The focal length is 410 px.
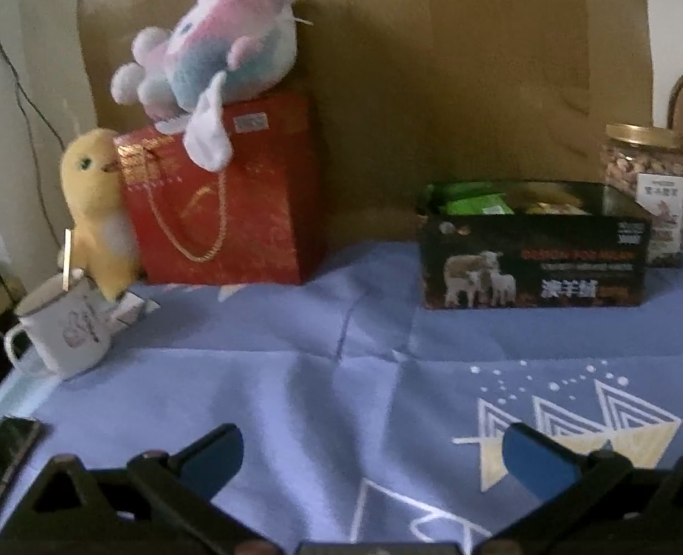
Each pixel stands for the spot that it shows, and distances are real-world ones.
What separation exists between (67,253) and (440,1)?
0.486 m

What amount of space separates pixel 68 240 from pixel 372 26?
0.409 m

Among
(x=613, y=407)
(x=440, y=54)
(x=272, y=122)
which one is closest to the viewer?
(x=613, y=407)

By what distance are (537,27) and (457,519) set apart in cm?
46.9

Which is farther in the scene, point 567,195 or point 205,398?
point 567,195

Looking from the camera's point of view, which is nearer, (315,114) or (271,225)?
(271,225)

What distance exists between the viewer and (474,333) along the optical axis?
0.301 m

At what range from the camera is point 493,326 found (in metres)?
0.304

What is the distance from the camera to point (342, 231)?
0.514 metres

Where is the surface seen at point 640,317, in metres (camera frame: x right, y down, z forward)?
(0.249, 0.026, 0.279)

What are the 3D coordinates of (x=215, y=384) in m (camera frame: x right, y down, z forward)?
(-0.097, 0.079, 0.298)

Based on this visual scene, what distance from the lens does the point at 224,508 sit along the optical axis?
0.198m

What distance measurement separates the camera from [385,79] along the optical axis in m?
0.433

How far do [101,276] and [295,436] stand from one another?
15.14 inches

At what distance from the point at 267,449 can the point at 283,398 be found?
4.3 centimetres

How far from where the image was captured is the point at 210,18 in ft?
1.036

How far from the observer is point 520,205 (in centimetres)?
40.7

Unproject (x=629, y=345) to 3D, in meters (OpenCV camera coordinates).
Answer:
(0.213, 0.045, 0.249)

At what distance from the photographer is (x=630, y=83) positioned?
1.176 ft

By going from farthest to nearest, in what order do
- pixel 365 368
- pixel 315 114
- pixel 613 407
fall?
pixel 315 114 > pixel 365 368 > pixel 613 407

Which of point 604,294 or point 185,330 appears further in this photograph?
point 185,330

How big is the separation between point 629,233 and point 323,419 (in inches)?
10.83

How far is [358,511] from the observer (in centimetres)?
18.4
